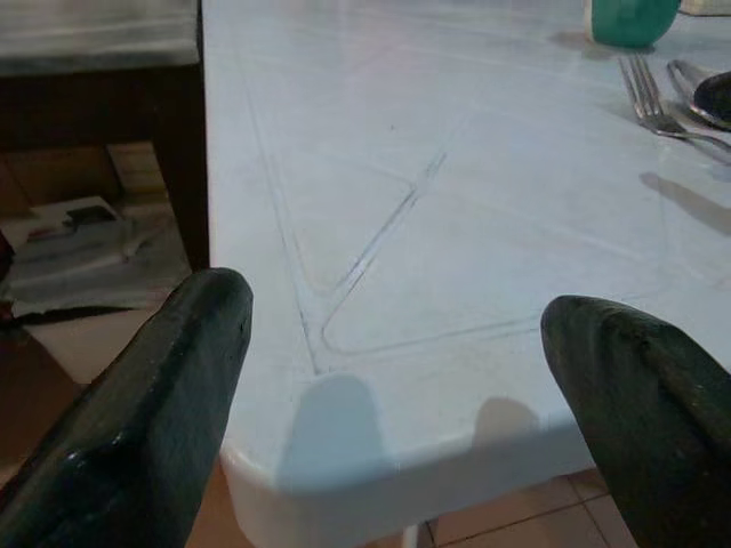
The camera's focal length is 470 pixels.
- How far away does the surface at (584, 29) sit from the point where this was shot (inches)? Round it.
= 18
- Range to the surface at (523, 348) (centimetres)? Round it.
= 15
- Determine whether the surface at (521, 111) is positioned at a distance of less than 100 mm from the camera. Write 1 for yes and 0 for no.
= 0
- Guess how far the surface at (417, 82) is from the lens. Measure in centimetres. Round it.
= 35
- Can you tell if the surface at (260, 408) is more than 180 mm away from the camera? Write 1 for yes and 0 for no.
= 0
